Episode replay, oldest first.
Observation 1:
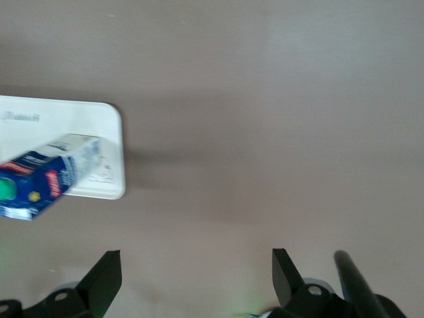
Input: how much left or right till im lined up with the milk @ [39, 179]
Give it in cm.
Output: 26 centimeters to the left.
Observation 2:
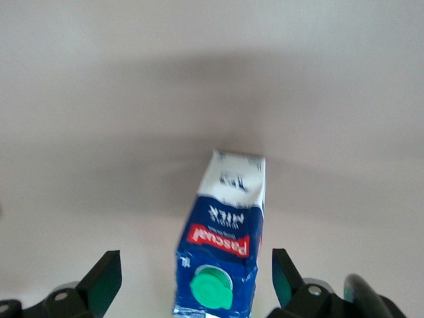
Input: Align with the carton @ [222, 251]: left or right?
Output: Right.
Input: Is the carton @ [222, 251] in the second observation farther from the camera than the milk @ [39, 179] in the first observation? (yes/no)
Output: No.
